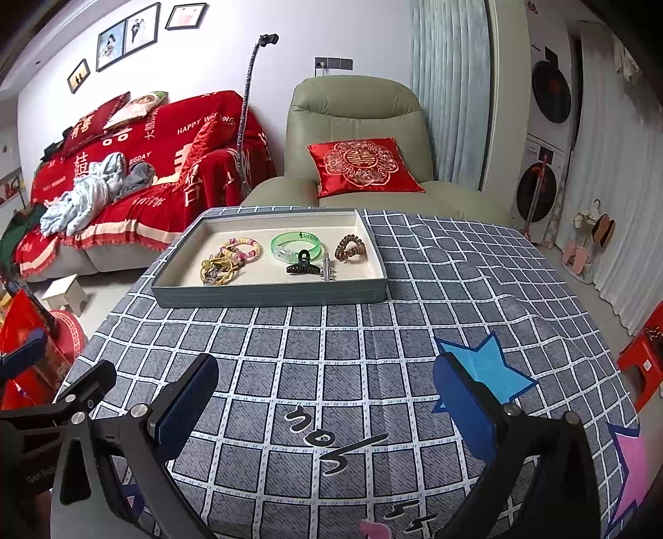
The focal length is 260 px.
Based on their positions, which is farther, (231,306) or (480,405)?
(231,306)

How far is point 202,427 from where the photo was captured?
0.170 meters

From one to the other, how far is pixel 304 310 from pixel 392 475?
0.641ft

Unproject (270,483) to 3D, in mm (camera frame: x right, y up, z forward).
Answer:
(-39, -145, 140)

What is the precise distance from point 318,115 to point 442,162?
69.7 centimetres

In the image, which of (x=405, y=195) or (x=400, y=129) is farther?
(x=400, y=129)

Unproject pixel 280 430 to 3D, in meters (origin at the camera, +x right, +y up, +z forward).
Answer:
(-0.035, -0.117, 0.176)

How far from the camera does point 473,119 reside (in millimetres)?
856

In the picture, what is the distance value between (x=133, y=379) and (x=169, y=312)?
0.337ft

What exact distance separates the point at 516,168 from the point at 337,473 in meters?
1.510

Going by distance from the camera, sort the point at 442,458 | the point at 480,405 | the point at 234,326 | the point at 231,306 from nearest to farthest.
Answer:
the point at 480,405, the point at 442,458, the point at 234,326, the point at 231,306

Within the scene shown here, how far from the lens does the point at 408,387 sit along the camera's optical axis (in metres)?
0.206

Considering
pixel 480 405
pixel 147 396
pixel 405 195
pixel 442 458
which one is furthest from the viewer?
pixel 405 195

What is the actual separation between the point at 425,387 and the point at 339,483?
0.113m

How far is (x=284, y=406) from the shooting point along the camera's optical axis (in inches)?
7.62

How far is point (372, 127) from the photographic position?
43.35 inches

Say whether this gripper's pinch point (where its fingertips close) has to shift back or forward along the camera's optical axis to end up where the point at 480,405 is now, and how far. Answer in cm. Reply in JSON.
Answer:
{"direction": "back", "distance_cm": 6.4}

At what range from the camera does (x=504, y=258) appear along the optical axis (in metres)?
0.387

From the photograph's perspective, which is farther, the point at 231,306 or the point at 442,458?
the point at 231,306

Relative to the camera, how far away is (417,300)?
0.978ft

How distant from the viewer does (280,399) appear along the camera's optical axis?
198 millimetres

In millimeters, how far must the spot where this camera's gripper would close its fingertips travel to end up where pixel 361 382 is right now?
102

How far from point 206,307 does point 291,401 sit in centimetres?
16.1

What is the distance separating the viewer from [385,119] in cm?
110.6

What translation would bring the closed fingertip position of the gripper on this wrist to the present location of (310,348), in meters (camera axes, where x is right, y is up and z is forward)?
(-0.015, -0.027, 0.115)

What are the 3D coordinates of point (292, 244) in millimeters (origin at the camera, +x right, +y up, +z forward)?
(-50, 61, 397)

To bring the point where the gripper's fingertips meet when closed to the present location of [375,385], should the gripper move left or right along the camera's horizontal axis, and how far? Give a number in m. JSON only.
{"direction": "right", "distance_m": 0.044}
